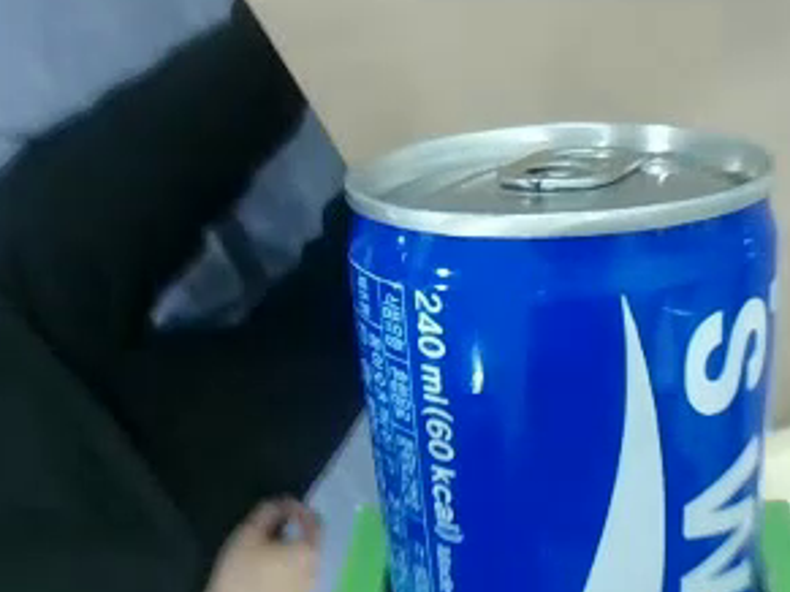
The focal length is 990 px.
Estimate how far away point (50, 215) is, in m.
0.722
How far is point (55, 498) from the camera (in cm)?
61.6
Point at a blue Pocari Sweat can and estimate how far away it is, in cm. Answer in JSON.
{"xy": [563, 278], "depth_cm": 9.3}
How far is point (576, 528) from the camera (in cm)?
10.1
